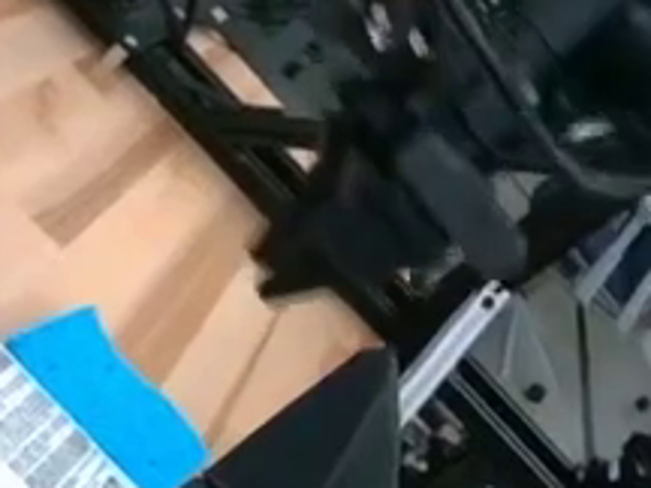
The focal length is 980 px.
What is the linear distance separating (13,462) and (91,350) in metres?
0.104

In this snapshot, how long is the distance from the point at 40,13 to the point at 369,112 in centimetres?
38.8

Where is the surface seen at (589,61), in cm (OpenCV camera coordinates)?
(10.9, -7.5, 39.1)

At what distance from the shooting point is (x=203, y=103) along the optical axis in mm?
770

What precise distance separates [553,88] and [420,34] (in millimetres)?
61

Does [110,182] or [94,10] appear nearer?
[110,182]

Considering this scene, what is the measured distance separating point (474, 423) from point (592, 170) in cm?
48.4

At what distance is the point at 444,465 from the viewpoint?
2.728 feet

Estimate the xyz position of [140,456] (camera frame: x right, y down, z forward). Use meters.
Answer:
(-0.087, 0.102, 0.486)

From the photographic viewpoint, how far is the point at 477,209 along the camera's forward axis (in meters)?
0.354

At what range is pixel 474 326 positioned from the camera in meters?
0.754

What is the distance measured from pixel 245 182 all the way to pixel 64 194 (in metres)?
0.198

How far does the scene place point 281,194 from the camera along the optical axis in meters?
0.783

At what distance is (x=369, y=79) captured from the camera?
1.333ft

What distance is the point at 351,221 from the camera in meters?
0.403

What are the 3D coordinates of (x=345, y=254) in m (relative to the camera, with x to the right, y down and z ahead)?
(0.009, 0.004, 0.407)

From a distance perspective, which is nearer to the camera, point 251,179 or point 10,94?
point 10,94

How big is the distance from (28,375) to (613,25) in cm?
30.3

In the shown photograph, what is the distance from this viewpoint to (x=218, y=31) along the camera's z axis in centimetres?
86.1

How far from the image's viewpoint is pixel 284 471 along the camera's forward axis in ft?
0.247

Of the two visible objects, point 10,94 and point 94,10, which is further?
point 94,10
